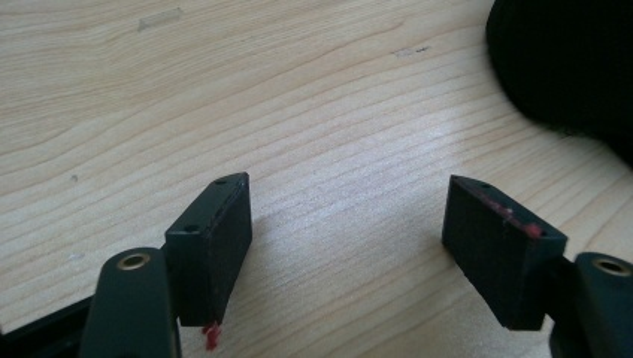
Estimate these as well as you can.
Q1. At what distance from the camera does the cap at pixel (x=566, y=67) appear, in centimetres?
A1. 14.7

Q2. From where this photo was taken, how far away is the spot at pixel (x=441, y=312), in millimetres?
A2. 125

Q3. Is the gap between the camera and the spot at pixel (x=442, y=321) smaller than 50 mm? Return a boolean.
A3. false

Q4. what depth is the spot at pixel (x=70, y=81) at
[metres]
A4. 0.155

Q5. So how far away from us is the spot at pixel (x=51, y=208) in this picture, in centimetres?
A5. 12.4

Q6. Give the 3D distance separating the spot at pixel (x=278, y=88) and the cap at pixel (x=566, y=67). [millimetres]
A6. 135

